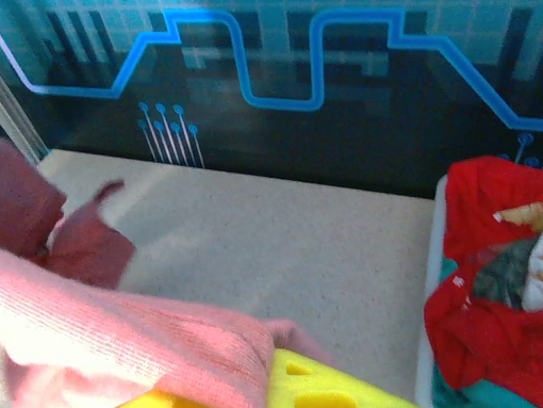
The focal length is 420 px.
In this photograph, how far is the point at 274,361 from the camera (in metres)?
0.08

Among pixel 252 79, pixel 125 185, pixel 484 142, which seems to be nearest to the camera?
pixel 484 142

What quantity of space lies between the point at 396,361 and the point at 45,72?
0.77m

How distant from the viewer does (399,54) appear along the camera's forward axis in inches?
21.44

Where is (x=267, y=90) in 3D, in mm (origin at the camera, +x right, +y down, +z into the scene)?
(-6, -174, 645)

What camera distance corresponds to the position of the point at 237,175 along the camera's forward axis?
0.78m

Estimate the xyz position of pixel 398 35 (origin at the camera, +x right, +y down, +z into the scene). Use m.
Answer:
(0.158, -0.209, 0.528)

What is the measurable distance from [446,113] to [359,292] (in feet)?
0.90

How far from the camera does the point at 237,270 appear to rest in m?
0.63

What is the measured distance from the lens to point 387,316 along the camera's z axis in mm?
549

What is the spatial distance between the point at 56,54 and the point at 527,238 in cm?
78.2

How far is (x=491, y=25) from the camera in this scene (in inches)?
19.18

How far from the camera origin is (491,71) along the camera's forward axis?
1.719ft

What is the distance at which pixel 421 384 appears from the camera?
0.39m

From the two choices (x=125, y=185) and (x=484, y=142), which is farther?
(x=125, y=185)

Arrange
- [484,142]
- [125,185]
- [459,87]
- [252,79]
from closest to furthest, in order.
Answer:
1. [459,87]
2. [484,142]
3. [252,79]
4. [125,185]

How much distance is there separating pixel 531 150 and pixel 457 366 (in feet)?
1.13

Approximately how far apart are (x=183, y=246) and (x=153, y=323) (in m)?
0.61

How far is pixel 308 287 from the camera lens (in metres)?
0.59

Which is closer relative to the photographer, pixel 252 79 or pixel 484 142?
pixel 484 142

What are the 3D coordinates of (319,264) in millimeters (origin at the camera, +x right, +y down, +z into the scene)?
(71, 90, 618)

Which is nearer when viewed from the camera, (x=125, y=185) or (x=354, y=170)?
(x=354, y=170)

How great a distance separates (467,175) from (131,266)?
507mm
